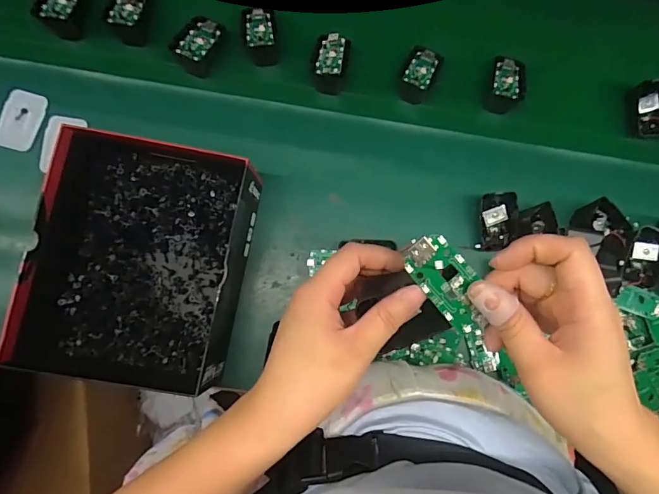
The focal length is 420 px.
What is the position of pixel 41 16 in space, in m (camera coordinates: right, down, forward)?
(-0.335, -0.271, 0.526)

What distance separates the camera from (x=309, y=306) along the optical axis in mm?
232

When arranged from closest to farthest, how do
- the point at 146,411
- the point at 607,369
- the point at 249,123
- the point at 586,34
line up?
the point at 607,369 → the point at 249,123 → the point at 586,34 → the point at 146,411

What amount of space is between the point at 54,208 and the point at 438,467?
43.1 centimetres

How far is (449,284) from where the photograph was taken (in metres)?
0.240

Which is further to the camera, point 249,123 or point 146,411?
point 146,411

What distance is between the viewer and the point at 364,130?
51.7 centimetres

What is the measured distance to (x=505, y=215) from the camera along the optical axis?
0.487m

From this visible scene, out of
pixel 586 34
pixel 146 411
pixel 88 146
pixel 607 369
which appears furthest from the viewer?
pixel 146 411

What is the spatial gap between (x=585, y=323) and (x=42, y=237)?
18.83 inches

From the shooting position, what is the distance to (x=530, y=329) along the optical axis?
21.7cm

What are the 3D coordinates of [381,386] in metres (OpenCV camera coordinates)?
(0.042, 0.110, 0.328)

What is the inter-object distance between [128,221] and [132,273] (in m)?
0.060

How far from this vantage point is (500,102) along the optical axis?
1.668ft

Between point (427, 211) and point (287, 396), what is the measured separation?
349mm

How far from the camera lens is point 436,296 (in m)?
0.242

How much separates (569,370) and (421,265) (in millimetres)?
92

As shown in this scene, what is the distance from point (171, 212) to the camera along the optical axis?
1.653ft

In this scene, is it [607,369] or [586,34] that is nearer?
[607,369]

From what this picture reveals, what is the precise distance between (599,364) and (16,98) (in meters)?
0.653

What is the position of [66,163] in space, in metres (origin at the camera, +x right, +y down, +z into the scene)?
(-0.267, -0.086, 0.457)

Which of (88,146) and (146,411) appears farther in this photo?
(146,411)

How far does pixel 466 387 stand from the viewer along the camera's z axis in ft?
1.073
